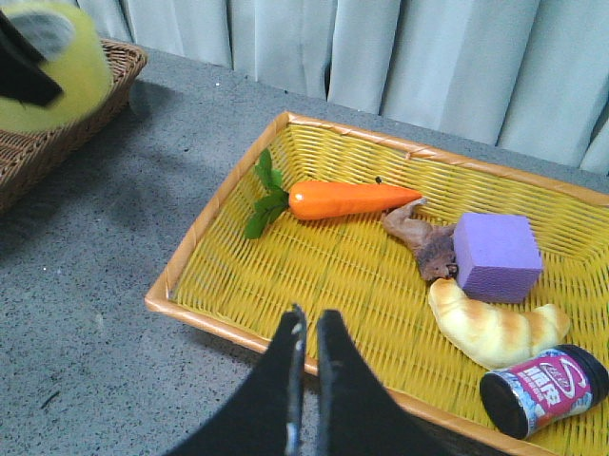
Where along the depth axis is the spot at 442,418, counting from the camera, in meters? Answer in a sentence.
The spot at 442,418 lies at roughly 0.291 meters from the camera.
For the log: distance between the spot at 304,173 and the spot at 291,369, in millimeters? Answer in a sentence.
The estimated distance from the spot at 291,369 to the spot at 304,173 is 458 millimeters.
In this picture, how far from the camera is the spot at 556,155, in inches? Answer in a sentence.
From where the picture was taken, the spot at 556,155 is about 23.7 inches away.
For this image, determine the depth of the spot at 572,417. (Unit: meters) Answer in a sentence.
The camera is separated from the spot at 572,417 by 0.357 meters.
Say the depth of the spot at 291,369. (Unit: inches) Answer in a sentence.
Seen from the camera, the spot at 291,369 lies at a depth of 3.3 inches.
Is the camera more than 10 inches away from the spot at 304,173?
Yes
